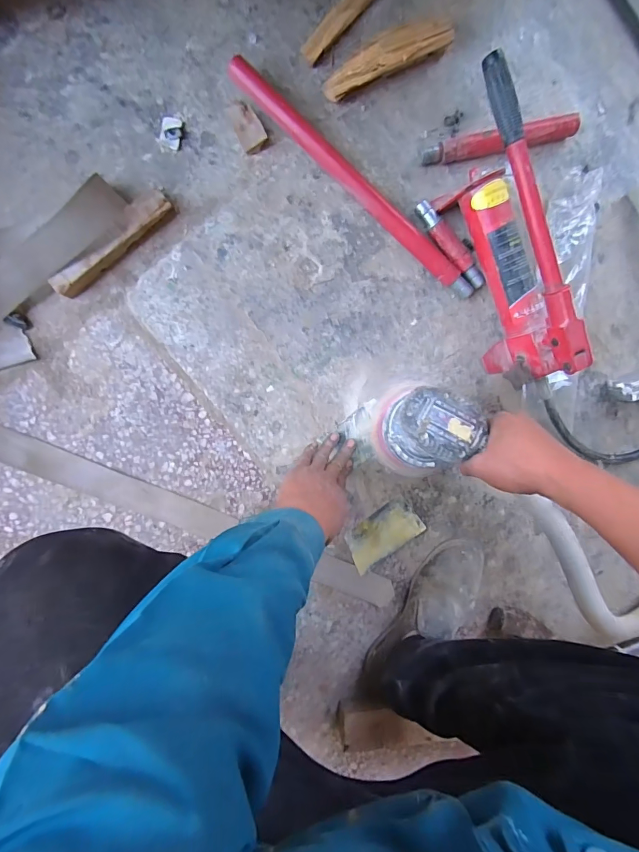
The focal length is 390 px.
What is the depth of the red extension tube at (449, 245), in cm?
58.6
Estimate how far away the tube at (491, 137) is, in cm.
57.3
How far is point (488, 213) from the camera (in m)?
0.491
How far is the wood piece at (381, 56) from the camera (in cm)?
54.0
